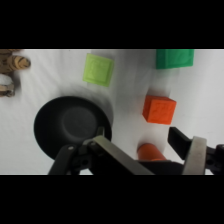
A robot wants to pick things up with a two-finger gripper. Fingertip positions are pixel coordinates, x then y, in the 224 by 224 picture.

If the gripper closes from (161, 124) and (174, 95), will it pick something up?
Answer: Yes

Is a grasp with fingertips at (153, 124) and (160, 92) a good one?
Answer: Yes

